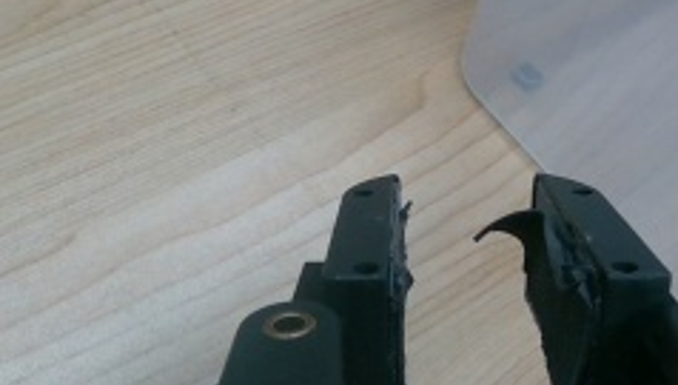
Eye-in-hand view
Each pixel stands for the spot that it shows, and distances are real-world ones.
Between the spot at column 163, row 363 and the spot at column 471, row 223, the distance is 4.1 in.
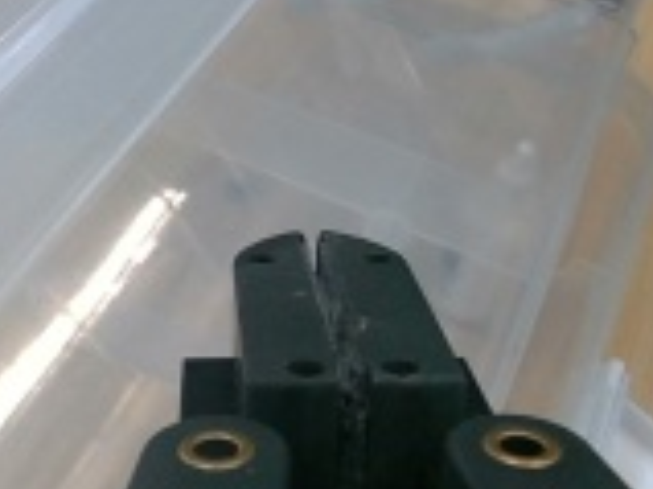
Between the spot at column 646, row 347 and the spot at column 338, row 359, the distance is 12.8 in.
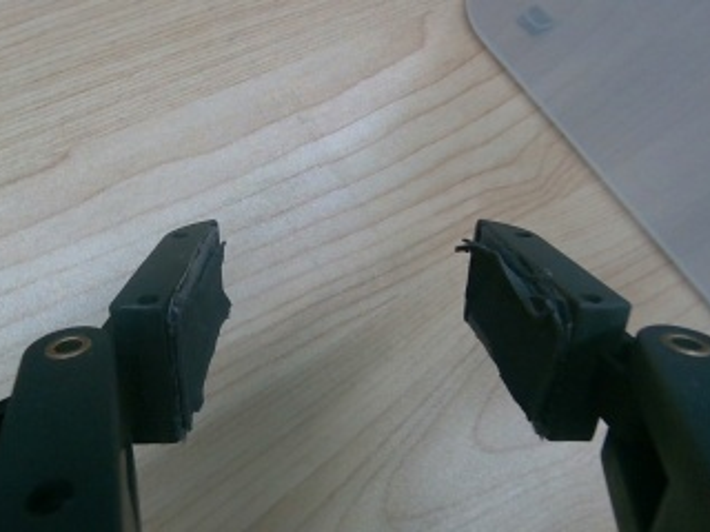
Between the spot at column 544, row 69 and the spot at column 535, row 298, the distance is 5.0 in.
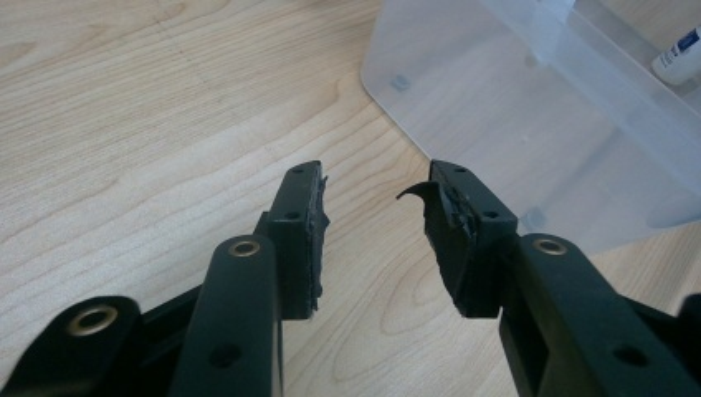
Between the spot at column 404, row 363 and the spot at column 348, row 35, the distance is 8.2 in.
